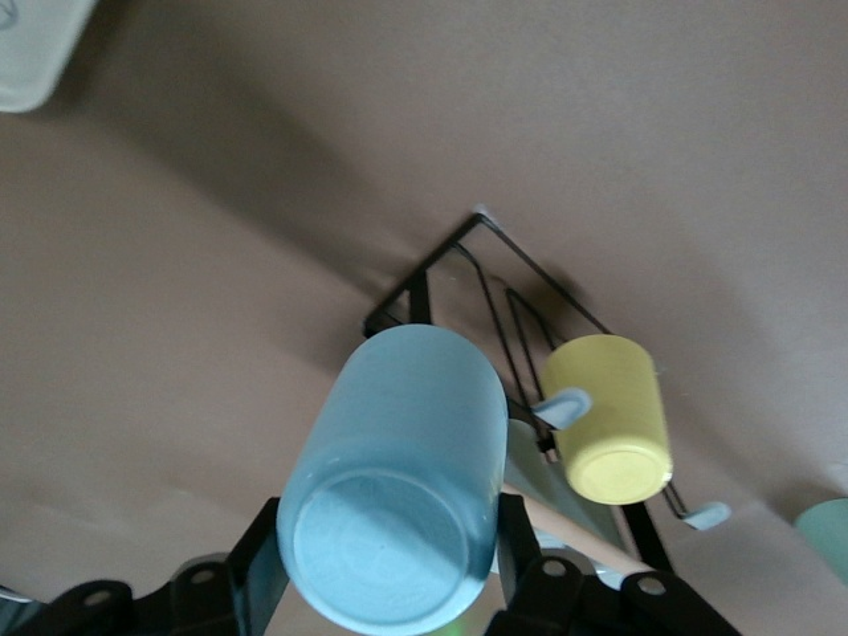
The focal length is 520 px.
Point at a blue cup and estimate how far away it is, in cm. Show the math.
Position in the image: (387, 517)
Edge pixels: (295, 467), (498, 492)
Size in the image = √((498 - 295)² + (492 - 467)²) = 205 px
Real size ≈ 5.2 cm
Distance from the camera = focal length · real size / size in the image = 520 · 5.2 / 205 = 13.2 cm
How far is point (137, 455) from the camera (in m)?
0.493
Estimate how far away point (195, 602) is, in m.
0.102
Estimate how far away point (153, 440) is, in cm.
48.2
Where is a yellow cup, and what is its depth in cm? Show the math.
Position in the image: (616, 456)
Edge pixels: (587, 337), (630, 503)
Size in the image = √((630 - 587)² + (503 - 337)²) = 171 px
Real size ≈ 10.4 cm
Distance from the camera = focal length · real size / size in the image = 520 · 10.4 / 171 = 31.6 cm
